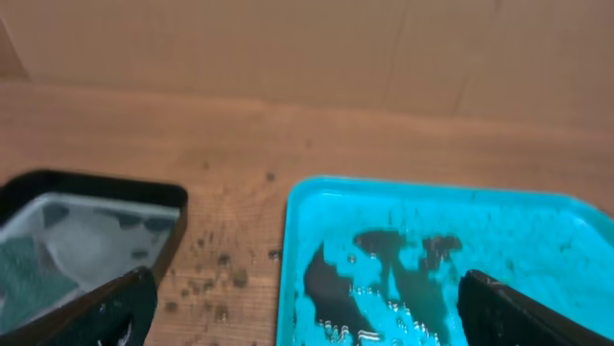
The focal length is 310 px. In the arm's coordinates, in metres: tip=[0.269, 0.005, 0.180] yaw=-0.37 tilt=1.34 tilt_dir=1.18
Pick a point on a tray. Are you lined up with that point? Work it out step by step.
Tray: at (385, 238)
Where the gripper would land if it went straight down: below the image
Error right in the image ≈ 0.107 m
Error up in the image ≈ 0.175 m
Image right, in the arm's axes = (cos(yaw), sin(yaw)) = (cos(-0.37), sin(-0.37)) = (0.932, -0.362)
Image up, in the arm's axes = (-sin(yaw), cos(yaw)) = (0.362, 0.932)
Move = error right × image right + error up × image up = 0.107 × (0.932, -0.362) + 0.175 × (0.362, 0.932) = (0.163, 0.124) m
New position = tip + move = (0.269, 0.005) + (0.163, 0.124) = (0.432, 0.129) m
Length of the move = √(0.163² + 0.124²) = 0.205 m
Lined up (within 0.02 m)? 0.205 ≥ 0.02, so no
